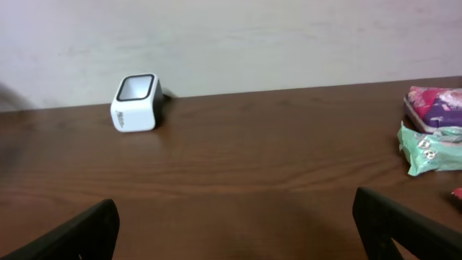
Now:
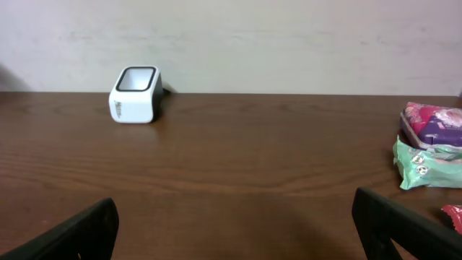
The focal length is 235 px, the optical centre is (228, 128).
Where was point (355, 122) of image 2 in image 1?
[358, 111]
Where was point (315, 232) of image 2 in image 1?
[325, 226]
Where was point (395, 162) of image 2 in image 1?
[401, 148]
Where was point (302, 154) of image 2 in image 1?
[306, 149]
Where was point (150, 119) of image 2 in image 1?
[153, 126]
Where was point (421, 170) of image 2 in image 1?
[429, 155]
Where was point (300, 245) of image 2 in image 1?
[310, 239]
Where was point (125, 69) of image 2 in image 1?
[125, 79]
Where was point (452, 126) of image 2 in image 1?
[457, 106]
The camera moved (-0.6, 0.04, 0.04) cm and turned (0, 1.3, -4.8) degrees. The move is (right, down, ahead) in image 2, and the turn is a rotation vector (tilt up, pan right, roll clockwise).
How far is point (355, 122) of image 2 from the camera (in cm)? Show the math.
Match in image 1: (358, 111)
Lens distortion: small
Without the rotation = (358, 111) rotated by (0, -1.3, 4.8) degrees = (352, 122)
Parallax in x = 352 - 355 = -3 px, too small to triangulate
Estimated depth: about 48.4 cm
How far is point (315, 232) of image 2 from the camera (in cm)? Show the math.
Match in image 1: (325, 226)
Lens distortion: small
Without the rotation = (325, 226) rotated by (0, -1.3, 4.8) degrees = (310, 233)
Parallax in x = 310 - 315 = -5 px, too small to triangulate
Estimated depth: about 27.0 cm
